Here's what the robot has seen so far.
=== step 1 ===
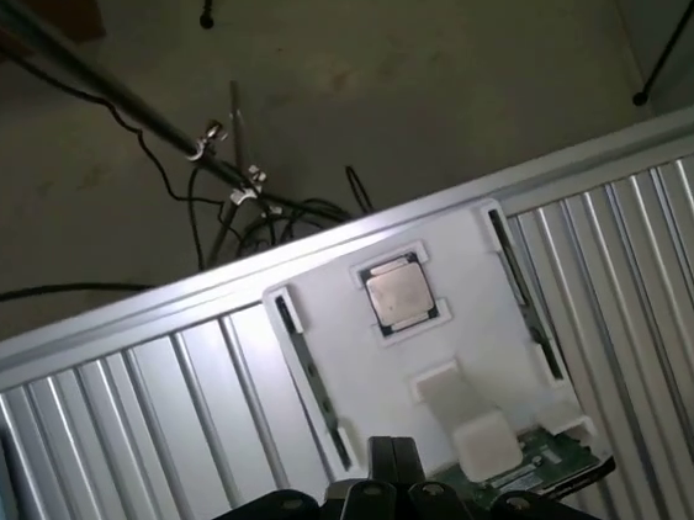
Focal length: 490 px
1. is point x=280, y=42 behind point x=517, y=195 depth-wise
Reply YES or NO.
YES
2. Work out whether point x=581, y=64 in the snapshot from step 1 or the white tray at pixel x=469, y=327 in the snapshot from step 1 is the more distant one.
Point x=581, y=64 in the snapshot from step 1
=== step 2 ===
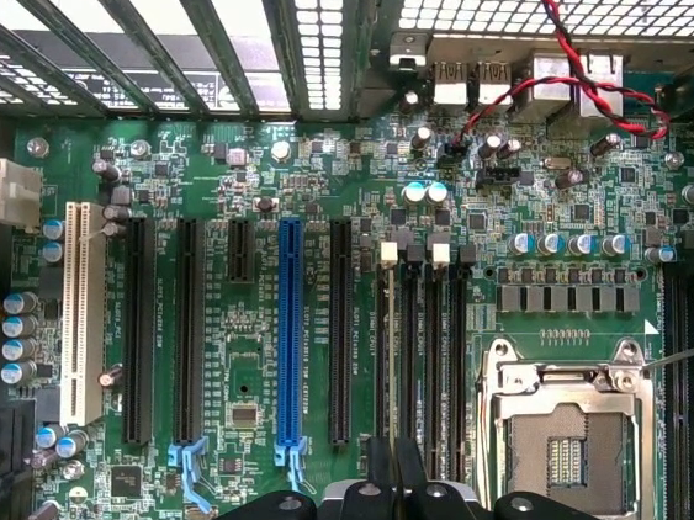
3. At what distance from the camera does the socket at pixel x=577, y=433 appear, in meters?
0.200 m
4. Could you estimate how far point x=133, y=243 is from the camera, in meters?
0.196 m
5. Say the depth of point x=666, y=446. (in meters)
0.201 m
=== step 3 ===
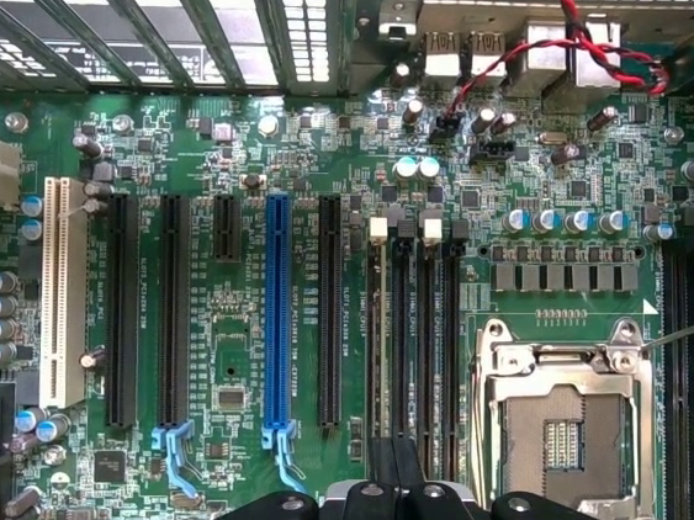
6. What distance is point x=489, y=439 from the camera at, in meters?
0.193 m
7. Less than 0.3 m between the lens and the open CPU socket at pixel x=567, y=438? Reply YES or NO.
YES
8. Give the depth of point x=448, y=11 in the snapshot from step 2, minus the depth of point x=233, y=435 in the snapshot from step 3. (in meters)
-0.032 m
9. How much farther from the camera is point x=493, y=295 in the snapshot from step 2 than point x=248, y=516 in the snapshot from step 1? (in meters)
0.111 m
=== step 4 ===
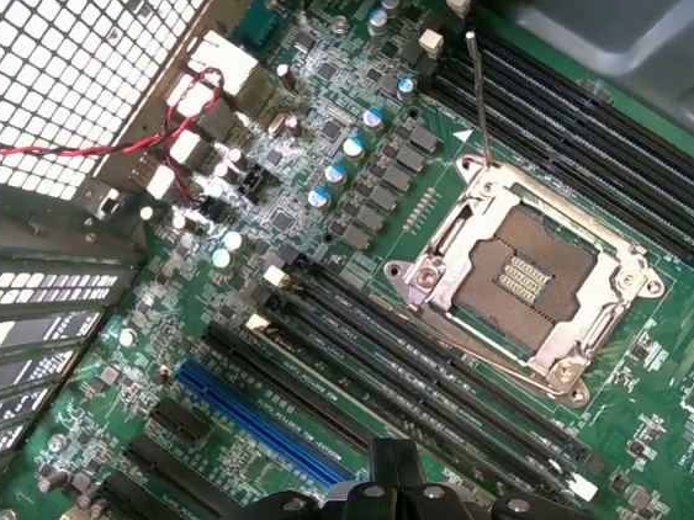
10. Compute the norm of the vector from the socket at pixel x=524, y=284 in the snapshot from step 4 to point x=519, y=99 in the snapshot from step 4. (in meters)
0.080 m
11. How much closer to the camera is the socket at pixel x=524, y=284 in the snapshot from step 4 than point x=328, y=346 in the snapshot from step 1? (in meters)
0.164 m
